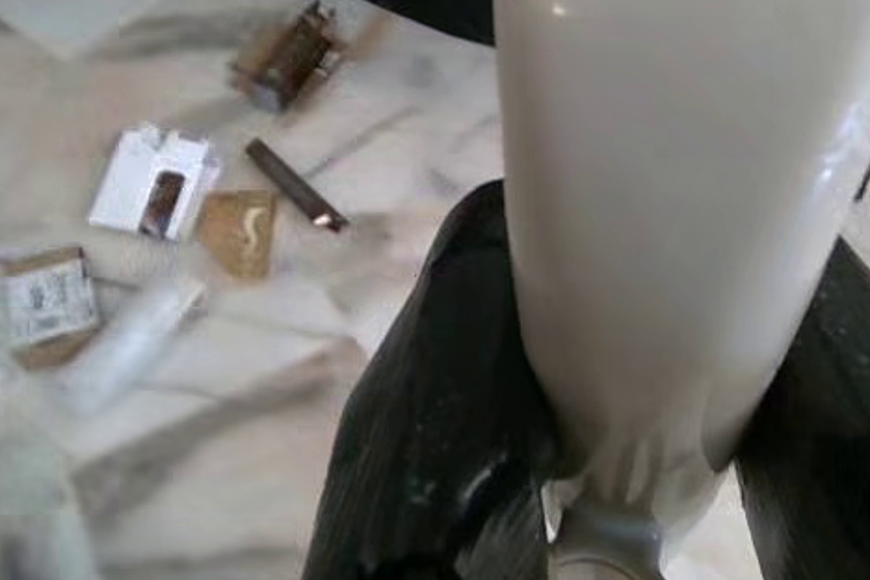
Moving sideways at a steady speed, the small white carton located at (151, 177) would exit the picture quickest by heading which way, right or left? left
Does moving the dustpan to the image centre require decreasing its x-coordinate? yes
